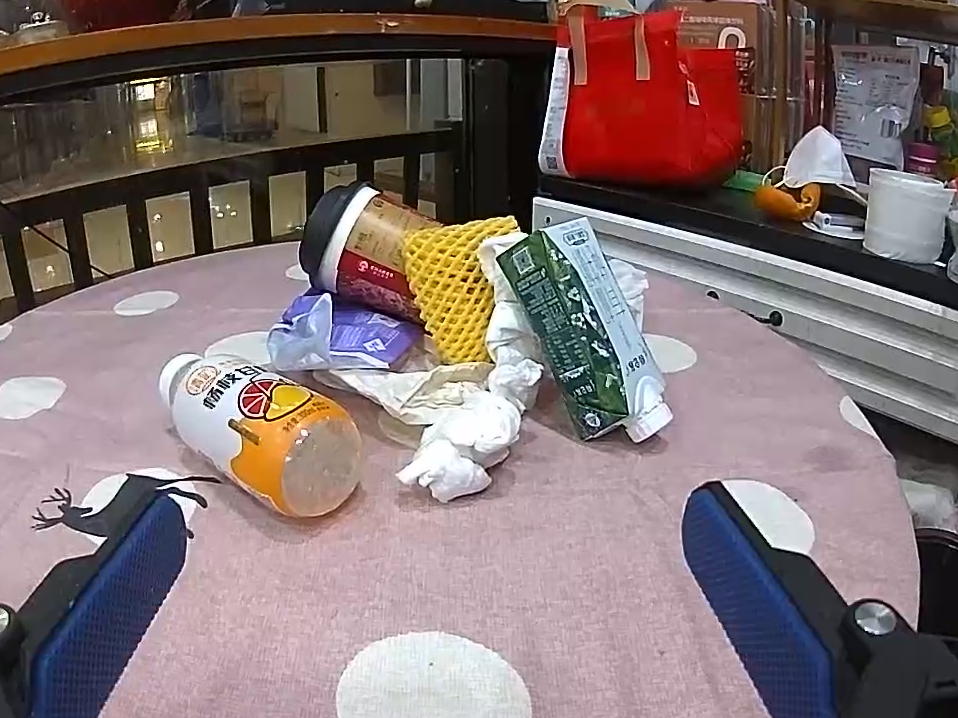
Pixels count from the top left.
Figure out whether the orange juice bottle or the green carton is nearer the camera.
I'd say the orange juice bottle.
Which is the more distant of the purple wrapper and the wooden ledge?
The wooden ledge sits farther back.
Out of the round pink dotted table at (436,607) and the paper cup, which is closer in?
the round pink dotted table
What is the true 3D distance from the green carton at (579,325) to the orange juice bottle at (265,426) (millimetres)?
It comes to 171 millimetres.
What's the minimum gripper opening that fits around the green carton (millimetres)?
57 millimetres wide.
